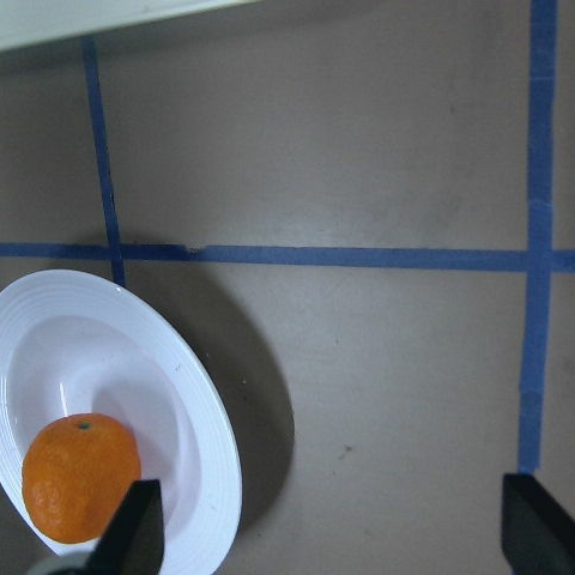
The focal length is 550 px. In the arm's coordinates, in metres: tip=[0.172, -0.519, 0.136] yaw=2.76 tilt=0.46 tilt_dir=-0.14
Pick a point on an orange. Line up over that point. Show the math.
Orange: pixel (82, 466)
Going straight down, the gripper lands at: (427, 355)
Error right in the image ≈ -0.189 m
Error up in the image ≈ -0.076 m
Image right, in the arm's axes = (cos(yaw), sin(yaw)) = (cos(2.76), sin(2.76)) = (-0.928, 0.372)
Image up, in the arm's axes = (-sin(yaw), cos(yaw)) = (-0.372, -0.928)
Move = error right × image right + error up × image up = -0.189 × (-0.928, 0.372) + (-0.076) × (-0.372, -0.928) = (0.204, 0.000) m
New position = tip + move = (0.172, -0.519) + (0.204, 0.000) = (0.376, -0.519) m
Distance to move = √(0.204² + 0.000²) = 0.204 m
Lined up before the move (within 0.02 m)? 0.204 ≥ 0.02, so no
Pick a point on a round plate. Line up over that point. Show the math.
Round plate: pixel (67, 344)
Going straight down, the gripper lands at: (427, 355)
Error right in the image ≈ -0.232 m
Error up in the image ≈ -0.017 m
Image right, in the arm's axes = (cos(yaw), sin(yaw)) = (cos(2.76), sin(2.76)) = (-0.928, 0.372)
Image up, in the arm's axes = (-sin(yaw), cos(yaw)) = (-0.372, -0.928)
Move = error right × image right + error up × image up = -0.232 × (-0.928, 0.372) + (-0.017) × (-0.372, -0.928) = (0.222, -0.071) m
New position = tip + move = (0.172, -0.519) + (0.222, -0.071) = (0.394, -0.590) m
Distance to move = √(0.222² + (-0.071)²) = 0.233 m
Lined up before the move (within 0.02 m)? 0.233 ≥ 0.02, so no
